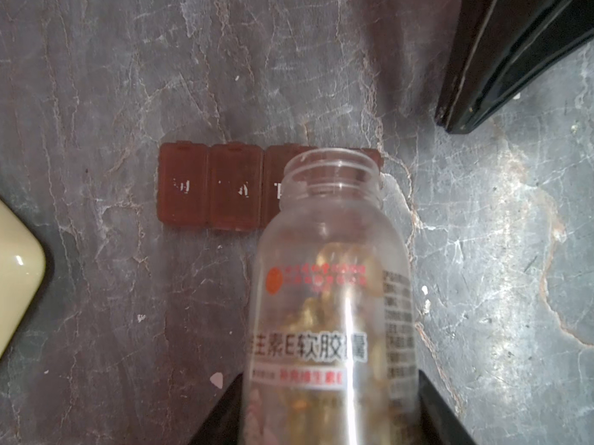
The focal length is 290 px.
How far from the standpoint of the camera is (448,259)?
0.141 meters

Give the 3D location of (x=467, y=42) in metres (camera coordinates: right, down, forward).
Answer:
(0.054, -0.053, 0.086)

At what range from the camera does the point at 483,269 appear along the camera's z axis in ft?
0.448

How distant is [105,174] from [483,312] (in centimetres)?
23.2

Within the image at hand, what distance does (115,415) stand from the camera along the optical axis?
7.71 inches

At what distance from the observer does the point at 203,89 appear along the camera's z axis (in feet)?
0.585

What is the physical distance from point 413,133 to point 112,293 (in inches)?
7.91

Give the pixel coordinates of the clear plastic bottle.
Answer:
[330,324]

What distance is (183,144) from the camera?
0.156 metres

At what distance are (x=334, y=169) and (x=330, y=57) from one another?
0.098 meters

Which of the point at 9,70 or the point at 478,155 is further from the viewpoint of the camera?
the point at 9,70

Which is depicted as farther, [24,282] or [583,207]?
[24,282]

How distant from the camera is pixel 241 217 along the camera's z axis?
147mm

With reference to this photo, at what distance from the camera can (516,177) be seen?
0.434ft

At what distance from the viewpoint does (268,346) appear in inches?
2.81

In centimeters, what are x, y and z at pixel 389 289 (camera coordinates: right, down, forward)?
(2.4, 1.6, 7.2)

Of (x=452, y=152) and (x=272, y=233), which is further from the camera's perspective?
(x=452, y=152)

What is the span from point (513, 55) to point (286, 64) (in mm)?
115
